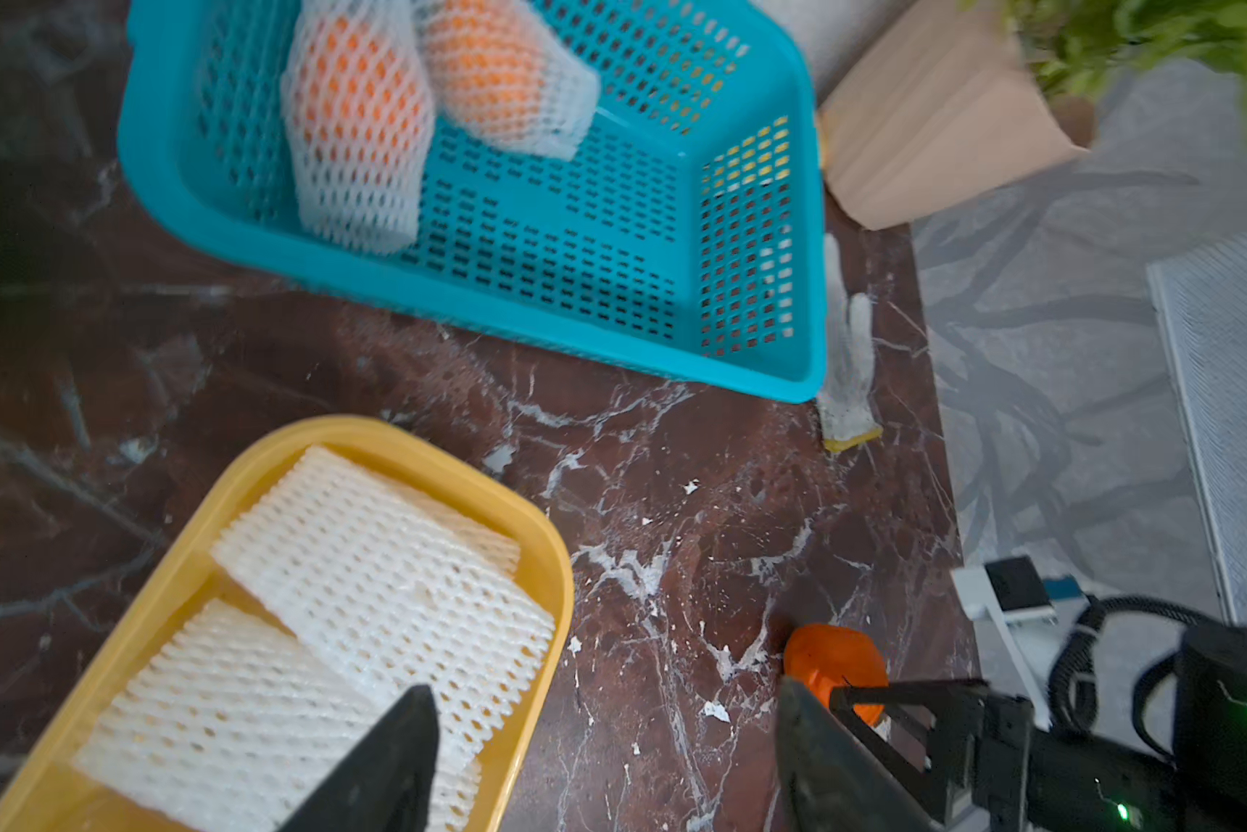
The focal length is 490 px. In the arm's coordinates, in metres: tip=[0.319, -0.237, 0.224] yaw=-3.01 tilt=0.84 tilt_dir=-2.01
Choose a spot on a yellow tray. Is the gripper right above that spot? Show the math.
Yellow tray: pixel (58, 817)
Spot straight below the gripper: (436, 617)
Error right in the picture ≈ -0.118 m
Error up in the picture ≈ -0.057 m
Picture right, in the arm's axes = (cos(yaw), sin(yaw)) = (cos(-3.01), sin(-3.01)) = (-0.991, -0.131)
Picture up, in the arm's axes = (-sin(yaw), cos(yaw)) = (0.131, -0.991)
Move = error right × picture right + error up × picture up = -0.118 × (-0.991, -0.131) + (-0.057) × (0.131, -0.991) = (0.109, 0.072) m
Goal = tip + move = (0.319, -0.237) + (0.109, 0.072) = (0.428, -0.165) m
Length of the move = √(0.109² + 0.072²) = 0.131 m
Lined up (within 0.02 m)? 0.131 ≥ 0.02, so no
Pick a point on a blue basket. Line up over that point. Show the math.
Blue basket: pixel (642, 255)
Spot straight below the gripper: (436, 617)
Error right in the picture ≈ 0.158 m
Error up in the picture ≈ 0.240 m
Picture right, in the arm's axes = (cos(yaw), sin(yaw)) = (cos(-3.01), sin(-3.01)) = (-0.991, -0.131)
Picture up, in the arm's axes = (-sin(yaw), cos(yaw)) = (0.131, -0.991)
Move = error right × picture right + error up × picture up = 0.158 × (-0.991, -0.131) + 0.240 × (0.131, -0.991) = (-0.125, -0.259) m
Goal = tip + move = (0.319, -0.237) + (-0.125, -0.259) = (0.194, -0.496) m
Length of the move = √((-0.125)² + (-0.259)²) = 0.288 m
Lined up before moving (within 0.02 m)? 0.288 ≥ 0.02, so no
